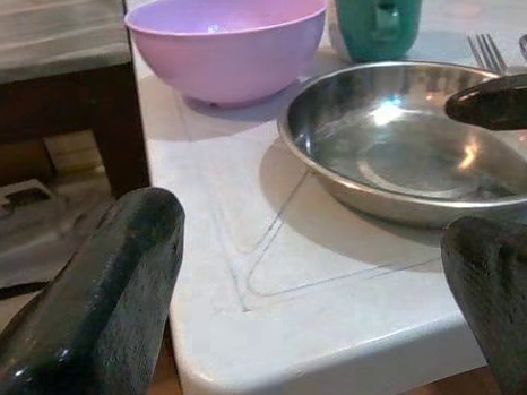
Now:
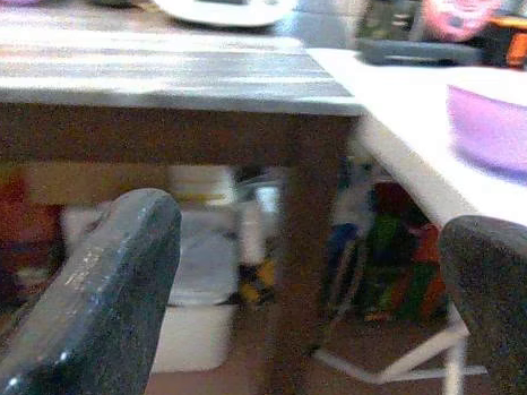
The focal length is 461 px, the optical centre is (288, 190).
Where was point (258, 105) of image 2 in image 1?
[7, 75]
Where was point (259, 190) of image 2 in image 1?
hidden
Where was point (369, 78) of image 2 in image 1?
hidden
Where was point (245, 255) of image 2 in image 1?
hidden
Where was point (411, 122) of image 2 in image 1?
hidden
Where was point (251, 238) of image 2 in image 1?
hidden
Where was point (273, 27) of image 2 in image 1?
out of view
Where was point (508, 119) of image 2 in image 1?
[170, 51]
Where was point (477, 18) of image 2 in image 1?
out of view
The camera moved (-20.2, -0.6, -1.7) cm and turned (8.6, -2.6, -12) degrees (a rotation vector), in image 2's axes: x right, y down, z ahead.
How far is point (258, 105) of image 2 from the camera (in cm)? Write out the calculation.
Match in image 1: (7, 75)
Lens distortion: small
Corrected for the turn = (7, 75) rotated by (-8.6, 2.6, 12) degrees = (65, 98)
Shift in x = 65 - 258 = -193 px
Pixels from centre = 65 - 288 = -223 px
Depth = (focal length * move right - pixels from centre * move ahead) / shift = (461 * (-20.2) - (-223) * (-1.7)) / (-193) = (-9312.2 - 379.1) / (-193) = -9691.3 / (-193) = 50.2 cm
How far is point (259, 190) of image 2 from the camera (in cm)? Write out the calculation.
Match in image 1: hidden, so can't triangulate
Depth by eye ≈ 116.5 cm
